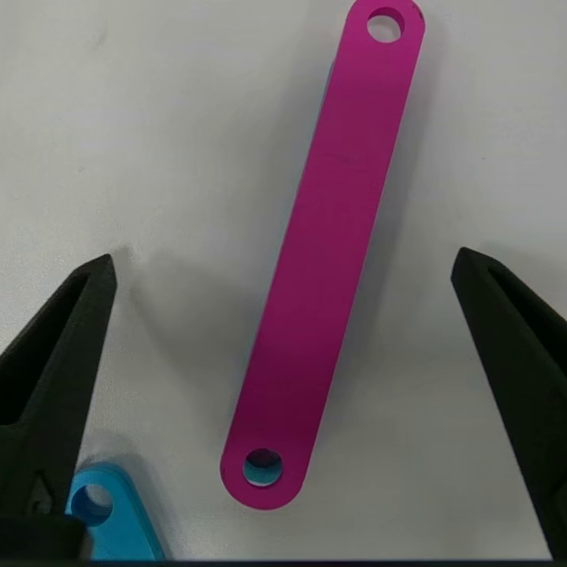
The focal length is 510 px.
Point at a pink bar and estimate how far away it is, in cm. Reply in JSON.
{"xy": [302, 329], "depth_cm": 12.1}
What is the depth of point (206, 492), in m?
0.129
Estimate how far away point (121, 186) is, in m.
0.138
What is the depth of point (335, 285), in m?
0.122
